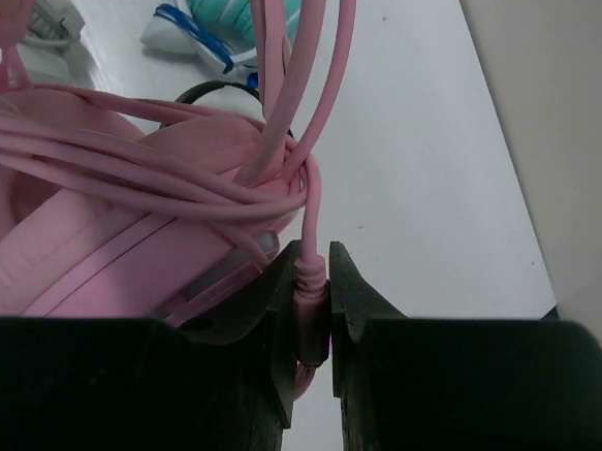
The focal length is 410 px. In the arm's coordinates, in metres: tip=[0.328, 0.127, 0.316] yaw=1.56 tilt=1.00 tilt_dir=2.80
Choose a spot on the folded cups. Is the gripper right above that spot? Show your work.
Folded cups: pixel (86, 255)
Where the gripper would land: (194, 230)
Offset right in the picture ≈ -0.074 m
Offset up in the picture ≈ 0.000 m
Picture right, in the arm's axes = (cos(yaw), sin(yaw)) = (cos(1.56), sin(1.56)) = (0.011, 1.000)
Picture up, in the arm's axes = (-sin(yaw), cos(yaw)) = (-1.000, 0.011)
Move = offset right × picture right + offset up × picture up = -0.074 × (0.011, 1.000) + 0.000 × (-1.000, 0.011) = (-0.001, -0.074) m
Goal = tip + move = (0.328, 0.127) + (-0.001, -0.074) = (0.327, 0.053) m
Distance to move = √((-0.001)² + (-0.074)²) = 0.074 m
Lined up (within 0.02 m)? 0.074 ≥ 0.02, so no
